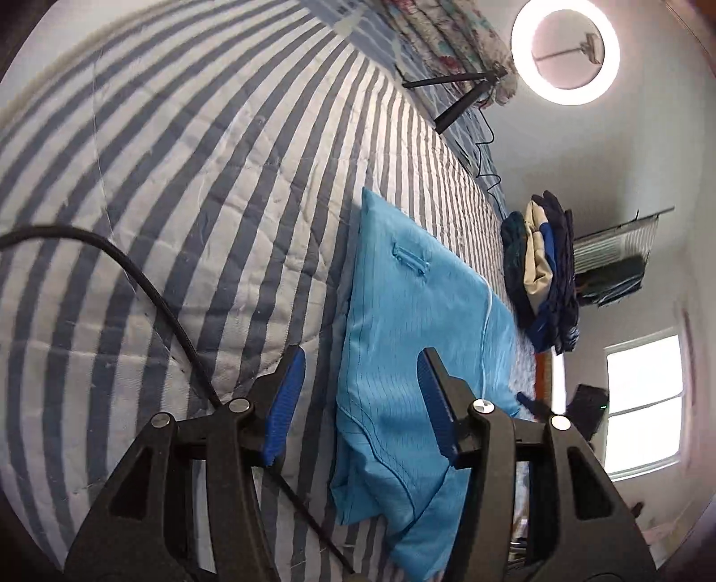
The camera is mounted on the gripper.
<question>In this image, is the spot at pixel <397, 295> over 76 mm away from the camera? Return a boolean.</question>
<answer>True</answer>
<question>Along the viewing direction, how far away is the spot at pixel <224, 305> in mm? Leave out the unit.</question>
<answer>115</answer>
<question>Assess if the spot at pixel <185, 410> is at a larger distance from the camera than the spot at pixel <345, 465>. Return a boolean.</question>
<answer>False</answer>
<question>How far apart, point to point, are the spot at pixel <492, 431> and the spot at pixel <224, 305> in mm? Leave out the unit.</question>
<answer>116</answer>
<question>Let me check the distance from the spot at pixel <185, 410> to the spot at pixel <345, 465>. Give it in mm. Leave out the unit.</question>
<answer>95</answer>
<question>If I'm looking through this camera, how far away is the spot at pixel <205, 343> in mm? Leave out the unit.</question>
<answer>104</answer>
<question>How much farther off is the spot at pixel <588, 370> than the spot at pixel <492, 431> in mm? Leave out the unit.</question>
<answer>2264</answer>
